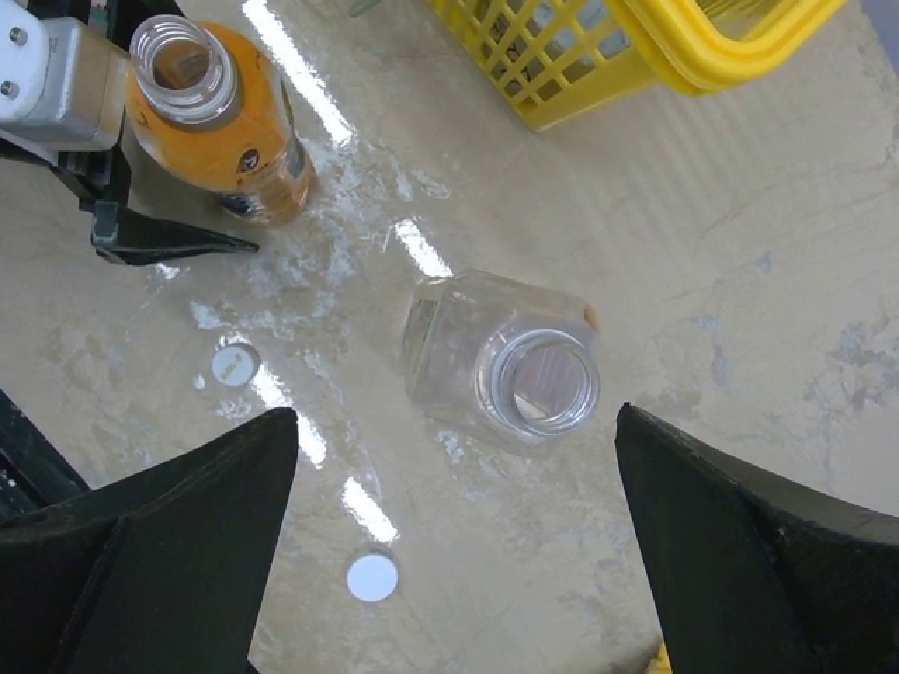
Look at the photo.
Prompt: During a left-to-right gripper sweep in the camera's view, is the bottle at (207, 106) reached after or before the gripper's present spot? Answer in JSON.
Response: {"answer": "before"}

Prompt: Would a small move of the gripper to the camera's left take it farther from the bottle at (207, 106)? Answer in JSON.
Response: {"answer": "no"}

